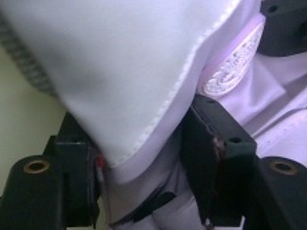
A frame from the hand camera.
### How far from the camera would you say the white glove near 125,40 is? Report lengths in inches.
Approx. 2.8 inches

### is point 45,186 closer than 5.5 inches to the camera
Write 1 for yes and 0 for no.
1

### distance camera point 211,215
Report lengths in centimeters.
Approx. 7.8 centimeters

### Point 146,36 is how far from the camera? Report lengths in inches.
Approx. 2.8 inches

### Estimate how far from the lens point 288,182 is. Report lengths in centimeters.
Approx. 6.7 centimeters

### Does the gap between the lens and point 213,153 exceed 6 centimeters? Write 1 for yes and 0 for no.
1

